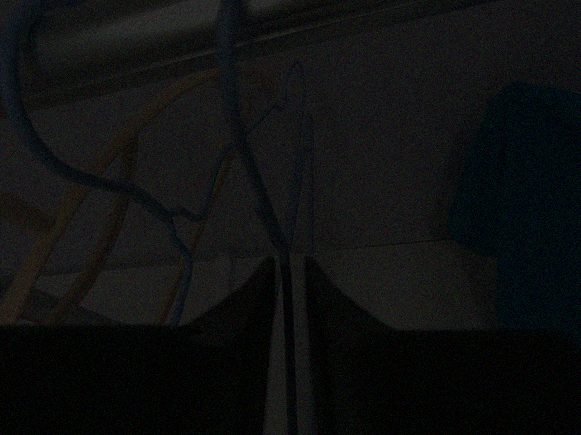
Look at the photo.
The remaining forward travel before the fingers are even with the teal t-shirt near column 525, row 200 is 5.0 inches.
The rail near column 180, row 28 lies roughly 3.8 inches from the fingertips.
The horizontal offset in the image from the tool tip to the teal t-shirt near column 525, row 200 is 8.1 inches to the right.
